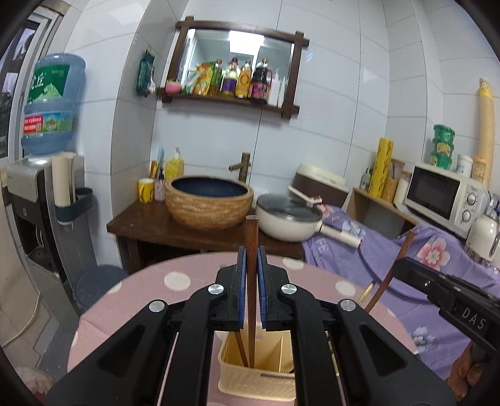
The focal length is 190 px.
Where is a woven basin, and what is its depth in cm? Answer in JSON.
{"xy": [198, 202], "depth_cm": 64.8}
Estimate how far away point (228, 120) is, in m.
0.97
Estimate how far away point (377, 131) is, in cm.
105.9
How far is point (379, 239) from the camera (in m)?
0.71
